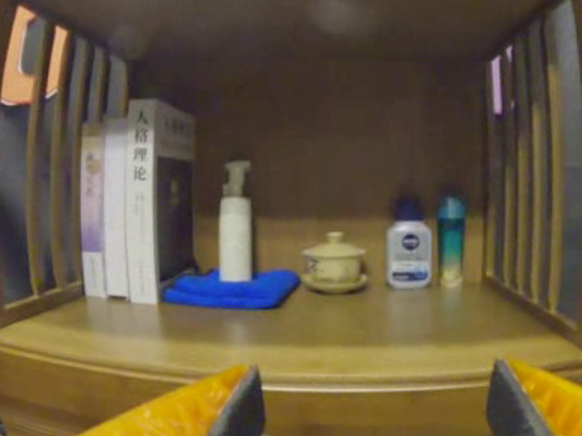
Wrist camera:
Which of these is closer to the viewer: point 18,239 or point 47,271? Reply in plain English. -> Going with point 47,271.
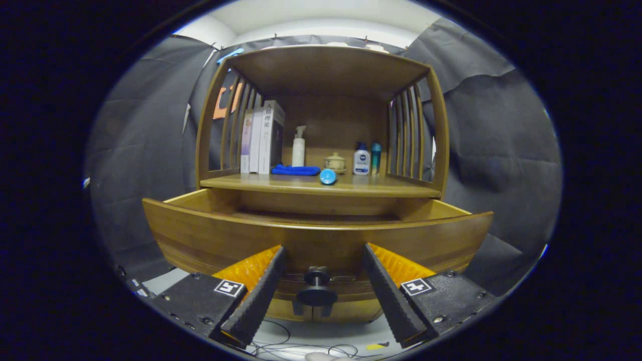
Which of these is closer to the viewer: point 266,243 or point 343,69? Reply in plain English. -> Going with point 266,243.
